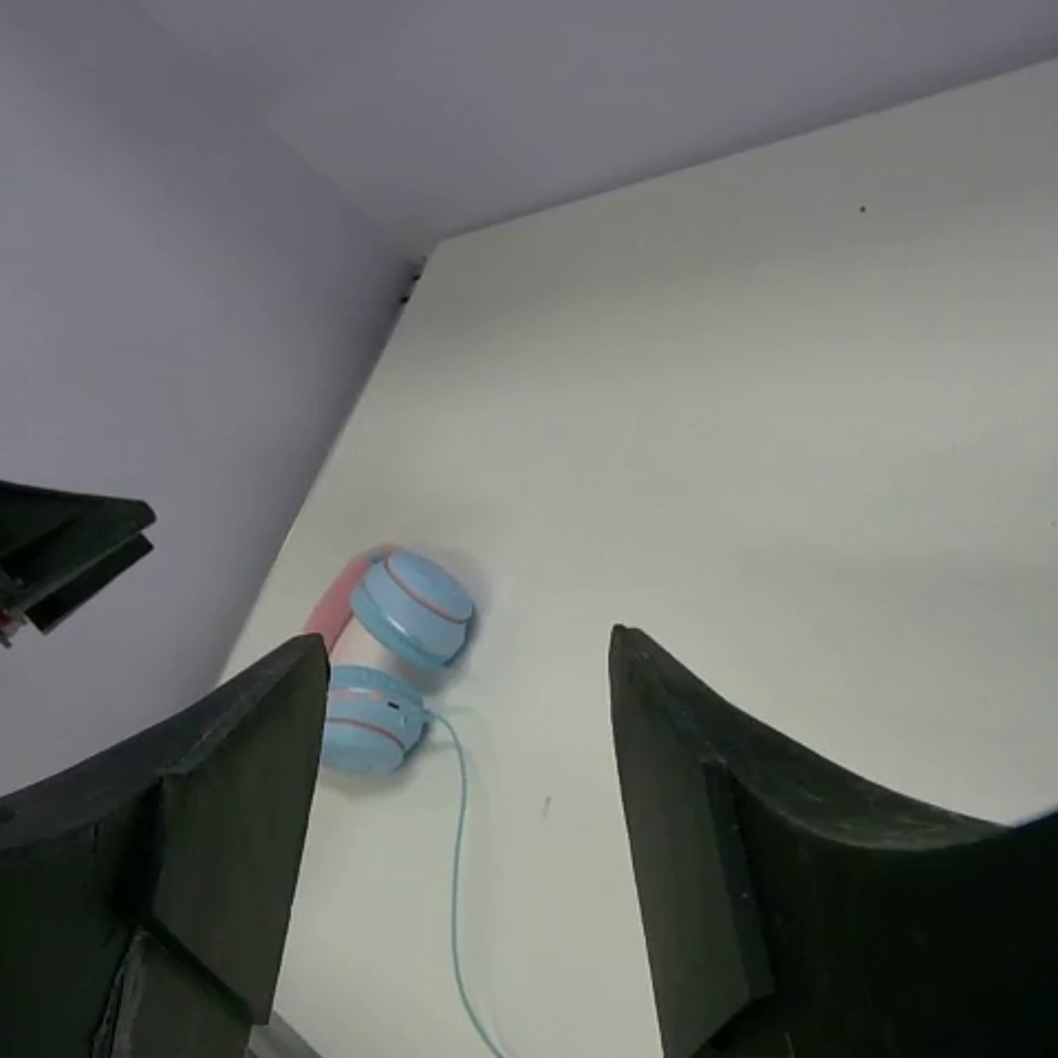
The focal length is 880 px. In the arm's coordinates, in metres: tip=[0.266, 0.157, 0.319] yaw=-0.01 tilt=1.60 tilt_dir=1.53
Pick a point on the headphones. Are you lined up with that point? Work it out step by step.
Headphones: pixel (413, 611)
Spot straight below the gripper: (996, 996)
Offset right in the image ≈ -0.246 m
Offset up in the image ≈ 0.257 m
Image right, in the arm's axes = (cos(yaw), sin(yaw)) = (cos(-0.01), sin(-0.01)) = (1.000, -0.010)
Image up, in the arm's axes = (-sin(yaw), cos(yaw)) = (0.010, 1.000)
Move = offset right × image right + offset up × image up = -0.246 × (1.000, -0.010) + 0.257 × (0.010, 1.000) = (-0.243, 0.259) m
Target = tip + move = (0.266, 0.157) + (-0.243, 0.259) = (0.023, 0.416) m
Distance to move = √((-0.243)² + 0.259²) = 0.355 m
Lined up (within 0.02 m)? 0.355 ≥ 0.02, so no
